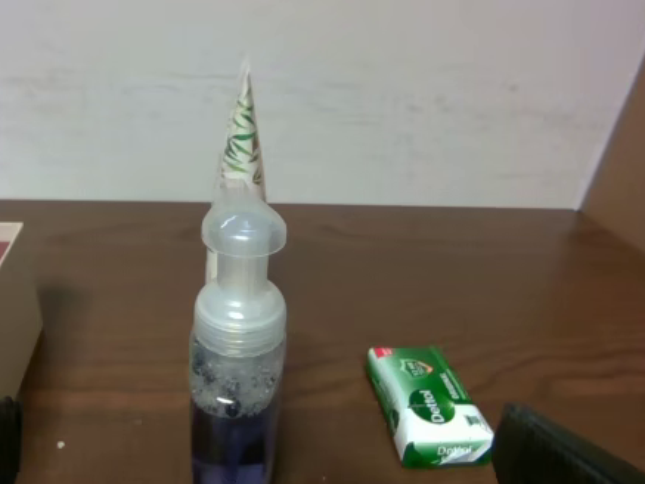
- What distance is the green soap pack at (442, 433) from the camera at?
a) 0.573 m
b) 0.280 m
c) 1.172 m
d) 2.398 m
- b
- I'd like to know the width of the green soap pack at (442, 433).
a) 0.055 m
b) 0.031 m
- a
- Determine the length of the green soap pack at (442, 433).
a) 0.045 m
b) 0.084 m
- b
